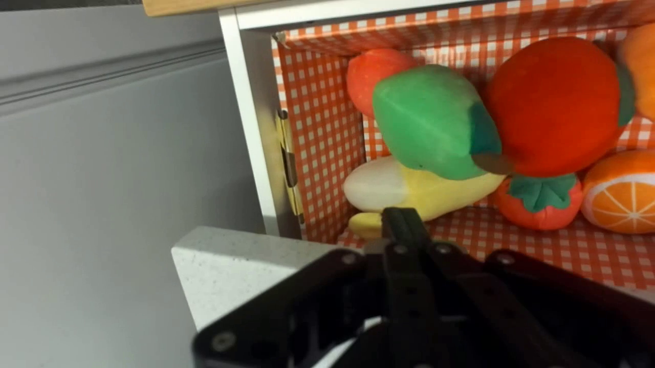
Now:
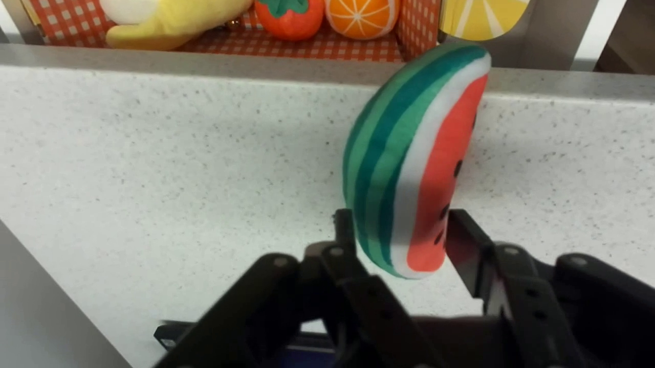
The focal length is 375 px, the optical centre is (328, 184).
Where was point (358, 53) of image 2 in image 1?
[625, 249]
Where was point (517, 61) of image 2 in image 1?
out of view
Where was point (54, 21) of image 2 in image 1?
[312, 210]
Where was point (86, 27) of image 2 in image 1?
[329, 211]
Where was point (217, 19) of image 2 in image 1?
[458, 207]
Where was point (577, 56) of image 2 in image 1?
out of view
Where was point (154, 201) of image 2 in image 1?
out of view
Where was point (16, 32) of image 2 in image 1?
[273, 215]
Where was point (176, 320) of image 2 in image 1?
out of view
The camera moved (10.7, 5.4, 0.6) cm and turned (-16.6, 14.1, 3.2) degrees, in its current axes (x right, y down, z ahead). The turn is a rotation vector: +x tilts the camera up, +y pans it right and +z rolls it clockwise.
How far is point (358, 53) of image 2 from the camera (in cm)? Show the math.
Match in image 1: (625, 249)
Lens distortion: small
With the camera's turn undone = (625, 249) rotated by (16.6, -14.1, -3.2) degrees = (496, 126)
Shift in x = 496 - 358 = 138 px
Pixels from centre = 496 - 328 = 168 px
Depth = (focal length * move right - pixels from centre * move ahead) / shift = (375 * 10.7 - 168 * 0.6) / 138 = (4012.5 - 100.8) / 138 = 3911.7 / 138 = 28.3 cm
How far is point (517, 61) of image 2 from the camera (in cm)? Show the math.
Match in image 1: out of view, so can't triangulate
Depth by eye ≈ 30.3 cm
